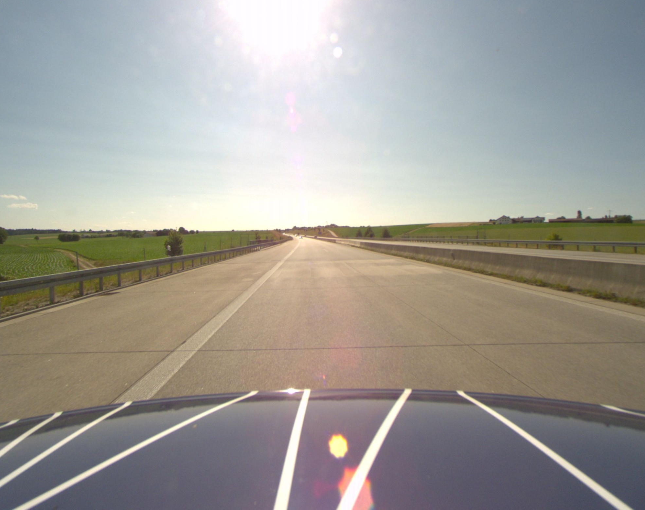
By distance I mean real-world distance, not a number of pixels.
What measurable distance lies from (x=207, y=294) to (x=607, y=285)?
10035 mm

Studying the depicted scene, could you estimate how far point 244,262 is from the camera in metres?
20.7

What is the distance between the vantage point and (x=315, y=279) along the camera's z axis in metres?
11.3

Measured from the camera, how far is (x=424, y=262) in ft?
54.7

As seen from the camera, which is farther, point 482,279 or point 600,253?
point 600,253

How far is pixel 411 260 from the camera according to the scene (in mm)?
18299

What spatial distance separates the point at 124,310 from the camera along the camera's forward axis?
7.19 metres

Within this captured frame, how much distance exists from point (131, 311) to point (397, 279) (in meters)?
8.26

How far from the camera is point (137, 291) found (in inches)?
390

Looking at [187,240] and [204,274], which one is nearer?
[204,274]

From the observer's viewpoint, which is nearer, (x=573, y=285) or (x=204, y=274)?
(x=573, y=285)

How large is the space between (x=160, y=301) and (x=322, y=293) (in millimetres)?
4525

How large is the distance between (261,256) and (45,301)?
18106 millimetres

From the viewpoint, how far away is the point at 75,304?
7.90 metres

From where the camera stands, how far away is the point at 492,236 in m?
39.5

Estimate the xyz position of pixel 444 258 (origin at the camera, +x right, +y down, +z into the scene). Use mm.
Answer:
(6002, 139, 15195)

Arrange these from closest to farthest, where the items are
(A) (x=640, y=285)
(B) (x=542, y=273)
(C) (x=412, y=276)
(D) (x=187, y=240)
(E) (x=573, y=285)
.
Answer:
1. (A) (x=640, y=285)
2. (E) (x=573, y=285)
3. (B) (x=542, y=273)
4. (C) (x=412, y=276)
5. (D) (x=187, y=240)

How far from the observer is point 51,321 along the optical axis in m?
6.26

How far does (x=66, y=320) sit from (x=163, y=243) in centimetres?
2234

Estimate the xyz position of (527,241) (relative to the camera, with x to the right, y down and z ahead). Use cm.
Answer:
(1939, -131, 2943)

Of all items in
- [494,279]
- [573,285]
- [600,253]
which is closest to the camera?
[573,285]

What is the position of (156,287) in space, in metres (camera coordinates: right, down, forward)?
(-5.99, 1.16, 10.48)

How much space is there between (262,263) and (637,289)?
16.6 metres
